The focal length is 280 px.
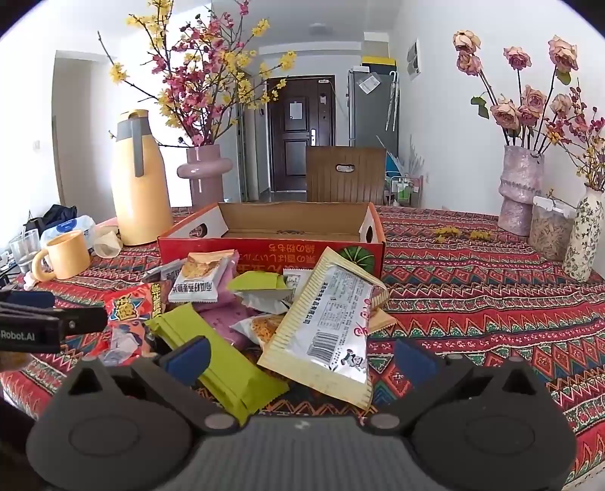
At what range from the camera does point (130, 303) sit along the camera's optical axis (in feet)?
0.91

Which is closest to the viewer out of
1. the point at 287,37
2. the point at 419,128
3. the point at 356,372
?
the point at 356,372

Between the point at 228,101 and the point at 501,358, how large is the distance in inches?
30.23

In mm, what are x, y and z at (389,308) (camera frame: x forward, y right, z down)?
(331, 105, 44)

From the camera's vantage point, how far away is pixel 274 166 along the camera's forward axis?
4711mm

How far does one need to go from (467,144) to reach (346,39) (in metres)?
3.51

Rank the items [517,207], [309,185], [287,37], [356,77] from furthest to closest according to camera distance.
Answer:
[287,37] → [356,77] → [309,185] → [517,207]

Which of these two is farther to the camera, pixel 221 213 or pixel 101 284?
pixel 221 213

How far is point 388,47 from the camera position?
2.69 metres

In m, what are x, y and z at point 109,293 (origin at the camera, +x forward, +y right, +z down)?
(0.369, -0.307, 0.033)

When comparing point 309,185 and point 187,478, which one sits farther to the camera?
point 309,185

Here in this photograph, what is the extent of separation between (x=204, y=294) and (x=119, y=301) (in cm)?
11.2

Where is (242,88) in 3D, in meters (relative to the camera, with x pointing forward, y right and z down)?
(0.595, -0.156, -0.471)

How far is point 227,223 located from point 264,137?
14.186 feet

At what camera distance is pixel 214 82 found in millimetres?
546

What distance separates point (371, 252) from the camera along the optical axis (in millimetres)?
341

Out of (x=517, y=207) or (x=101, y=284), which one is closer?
(x=101, y=284)

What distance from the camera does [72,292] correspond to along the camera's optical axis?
0.38m

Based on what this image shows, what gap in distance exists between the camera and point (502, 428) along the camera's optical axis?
0.139 feet

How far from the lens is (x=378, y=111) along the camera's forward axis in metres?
2.70

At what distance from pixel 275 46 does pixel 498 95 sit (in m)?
4.27

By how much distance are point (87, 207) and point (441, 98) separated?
4.30 meters

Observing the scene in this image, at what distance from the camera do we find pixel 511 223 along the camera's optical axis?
0.60 m
